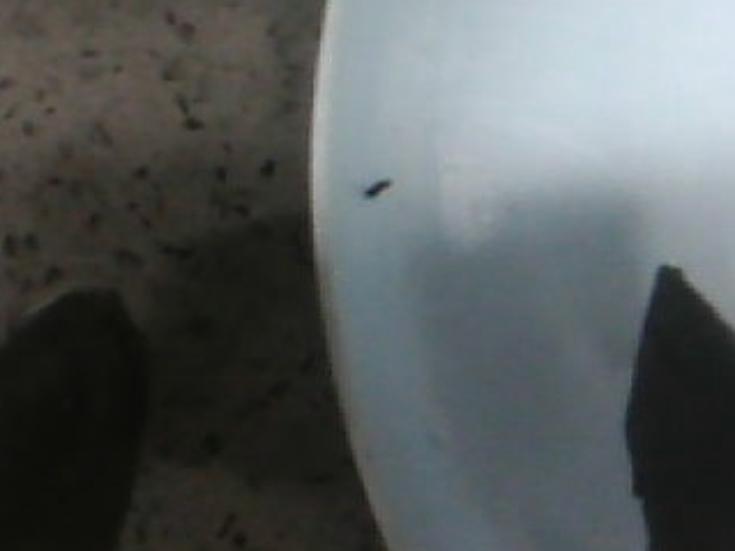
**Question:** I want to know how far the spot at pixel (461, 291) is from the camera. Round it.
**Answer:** 13cm.

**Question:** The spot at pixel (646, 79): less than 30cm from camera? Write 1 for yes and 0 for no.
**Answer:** 1

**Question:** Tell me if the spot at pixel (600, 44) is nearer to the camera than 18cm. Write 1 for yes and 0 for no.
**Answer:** 1

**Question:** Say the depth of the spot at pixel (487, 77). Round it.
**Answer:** 13cm.

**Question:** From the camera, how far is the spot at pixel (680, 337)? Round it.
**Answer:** 11cm.

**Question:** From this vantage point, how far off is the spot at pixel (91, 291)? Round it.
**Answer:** 13cm.

